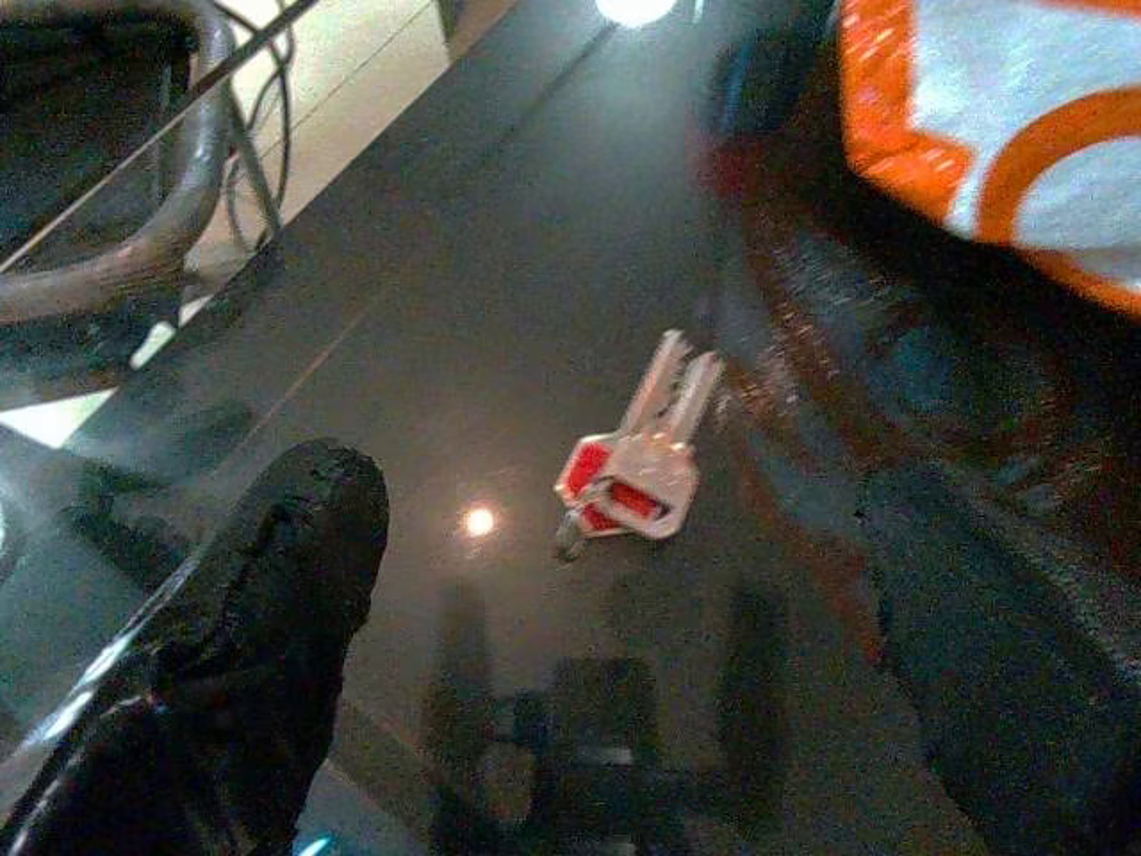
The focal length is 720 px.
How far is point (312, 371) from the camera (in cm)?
20.5
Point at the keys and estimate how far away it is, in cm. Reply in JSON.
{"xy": [628, 468], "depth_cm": 15.2}
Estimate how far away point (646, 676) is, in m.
0.155
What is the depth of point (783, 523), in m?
0.163
